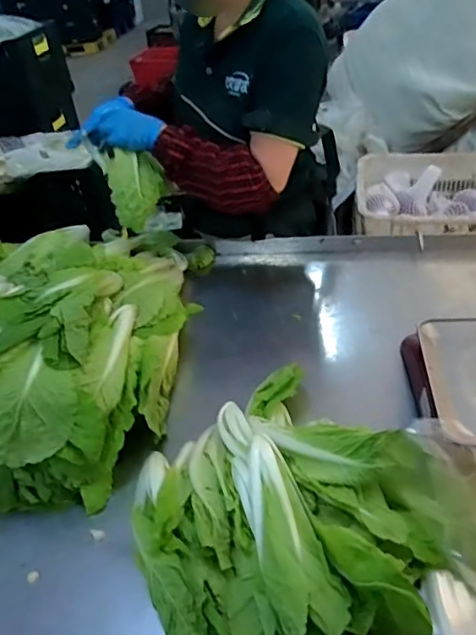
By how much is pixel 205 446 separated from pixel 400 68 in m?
1.66

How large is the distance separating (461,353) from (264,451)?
32.0 centimetres

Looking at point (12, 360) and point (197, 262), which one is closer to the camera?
point (12, 360)

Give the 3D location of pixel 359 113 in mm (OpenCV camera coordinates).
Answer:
(465, -779, 2010)

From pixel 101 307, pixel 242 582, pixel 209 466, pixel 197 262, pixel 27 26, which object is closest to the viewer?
pixel 242 582

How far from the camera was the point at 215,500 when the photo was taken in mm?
679

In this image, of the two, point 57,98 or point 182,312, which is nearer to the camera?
point 182,312

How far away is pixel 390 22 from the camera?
193.6cm

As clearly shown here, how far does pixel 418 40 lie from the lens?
182.5 cm

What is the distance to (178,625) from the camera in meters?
0.56

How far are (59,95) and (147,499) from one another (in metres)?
1.93

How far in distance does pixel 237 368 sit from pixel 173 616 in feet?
1.65

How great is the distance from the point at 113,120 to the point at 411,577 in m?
0.89

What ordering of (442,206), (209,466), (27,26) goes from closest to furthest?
(209,466) < (442,206) < (27,26)

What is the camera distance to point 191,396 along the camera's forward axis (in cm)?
99.9

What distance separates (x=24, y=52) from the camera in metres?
1.95

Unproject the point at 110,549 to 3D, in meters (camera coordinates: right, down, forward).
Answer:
(-0.171, 0.311, 0.688)

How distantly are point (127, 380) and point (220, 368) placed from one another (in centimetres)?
25.0

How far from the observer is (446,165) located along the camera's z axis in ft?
5.05

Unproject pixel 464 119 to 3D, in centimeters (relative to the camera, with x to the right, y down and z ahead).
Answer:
(74.1, -64.7, 172.5)

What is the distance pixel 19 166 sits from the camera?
1692 millimetres

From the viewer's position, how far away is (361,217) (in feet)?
4.22
